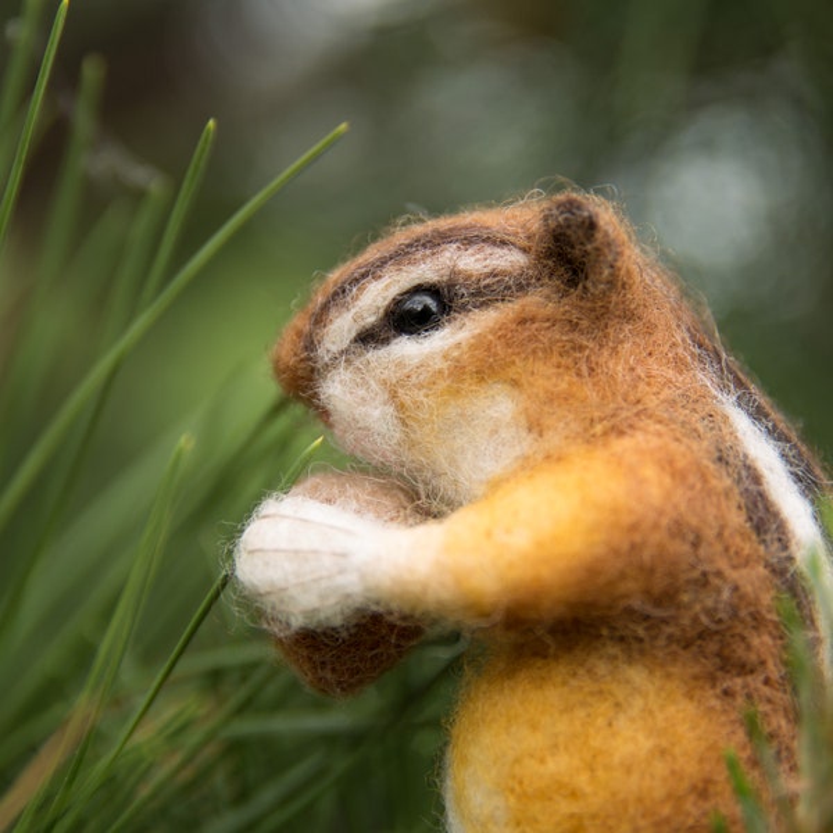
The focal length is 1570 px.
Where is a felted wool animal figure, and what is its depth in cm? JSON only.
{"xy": [542, 515], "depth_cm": 16.1}
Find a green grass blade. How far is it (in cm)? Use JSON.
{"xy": [111, 644], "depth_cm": 17.6}
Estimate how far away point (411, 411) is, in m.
0.181
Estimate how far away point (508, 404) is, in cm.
17.6
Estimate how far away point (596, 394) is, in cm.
17.4
